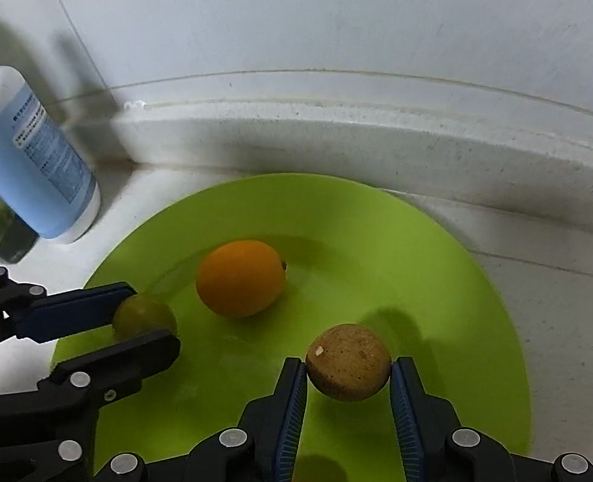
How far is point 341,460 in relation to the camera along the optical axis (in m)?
0.121

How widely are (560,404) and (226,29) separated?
22.8 cm

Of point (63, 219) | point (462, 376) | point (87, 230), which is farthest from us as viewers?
point (87, 230)

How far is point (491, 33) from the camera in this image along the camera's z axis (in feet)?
0.374

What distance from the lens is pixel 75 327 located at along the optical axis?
0.448 ft

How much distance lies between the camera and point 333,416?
0.432ft

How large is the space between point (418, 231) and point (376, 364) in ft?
0.216

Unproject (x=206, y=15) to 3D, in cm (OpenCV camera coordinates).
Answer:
(-4.7, -11.0, 15.4)

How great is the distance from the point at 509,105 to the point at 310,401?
15.2 cm

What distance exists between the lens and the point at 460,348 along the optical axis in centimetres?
12.4

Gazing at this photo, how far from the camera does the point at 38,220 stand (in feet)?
0.674

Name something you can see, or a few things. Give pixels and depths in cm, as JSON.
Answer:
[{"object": "brown speckled fruit", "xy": [349, 363], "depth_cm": 10.9}, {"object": "lime-green plate", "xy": [475, 288], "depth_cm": 13.1}, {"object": "small green fruit", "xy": [145, 315], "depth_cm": 14.7}, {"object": "orange fruit", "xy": [241, 279], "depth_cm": 14.7}]

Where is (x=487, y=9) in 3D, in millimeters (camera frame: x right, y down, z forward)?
(68, -91, 107)

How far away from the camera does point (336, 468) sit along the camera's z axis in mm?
120

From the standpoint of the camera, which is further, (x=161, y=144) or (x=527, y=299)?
(x=161, y=144)

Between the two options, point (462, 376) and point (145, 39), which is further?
point (145, 39)

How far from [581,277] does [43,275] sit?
338 mm

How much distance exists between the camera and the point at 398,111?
160 mm
